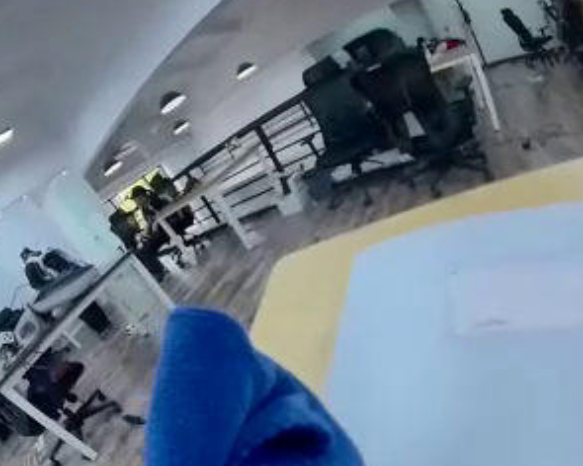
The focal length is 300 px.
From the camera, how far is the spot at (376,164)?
299.9 cm.
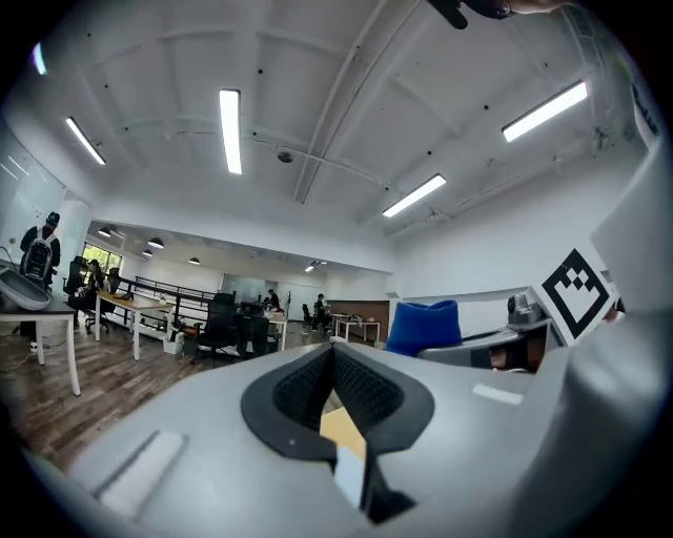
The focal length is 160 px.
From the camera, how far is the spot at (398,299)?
422.3 cm.
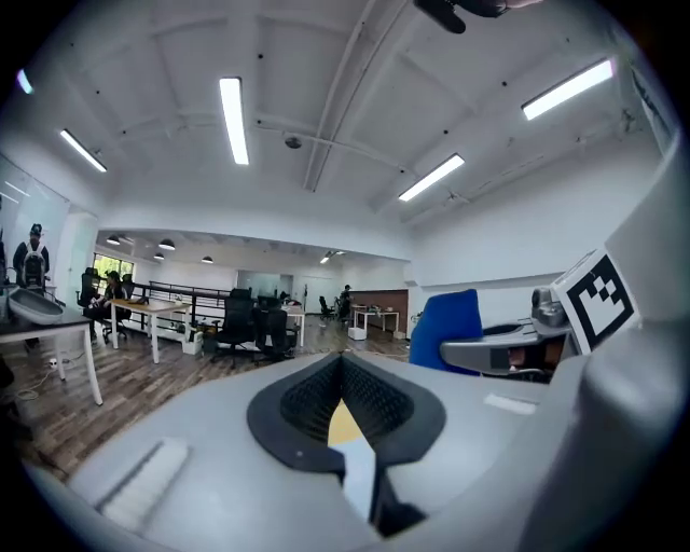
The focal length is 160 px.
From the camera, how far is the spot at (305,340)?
390.1 cm.
